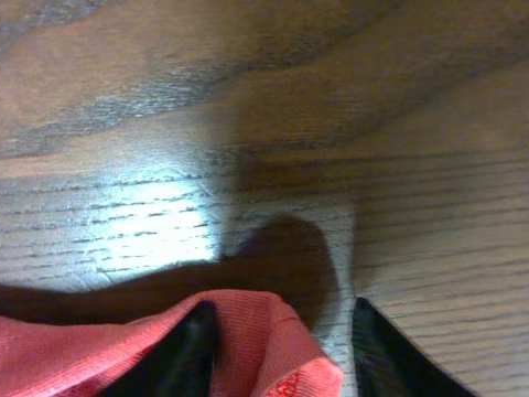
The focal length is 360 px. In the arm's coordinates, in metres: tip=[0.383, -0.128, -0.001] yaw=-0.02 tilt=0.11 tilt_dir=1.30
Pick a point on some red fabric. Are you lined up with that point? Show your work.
Red fabric: at (0, 356)
Going straight down, the gripper lands at: (279, 328)
Error right in the image ≈ -0.076 m
Error up in the image ≈ -0.009 m
Image right, in the arm's axes = (cos(yaw), sin(yaw)) = (cos(-0.02), sin(-0.02)) = (1.000, -0.020)
Image up, in the arm's axes = (-sin(yaw), cos(yaw)) = (0.020, 1.000)
Move = error right * image right + error up * image up = -0.076 * (1.000, -0.020) + (-0.009) * (0.020, 1.000) = (-0.076, -0.007) m
Goal = tip + move = (0.383, -0.128) + (-0.076, -0.007) = (0.307, -0.135) m
Distance to move = sqrt((-0.076)^2 + (-0.007)^2) = 0.076 m
Lined up (within 0.02 m)? 0.076 >= 0.02, so no
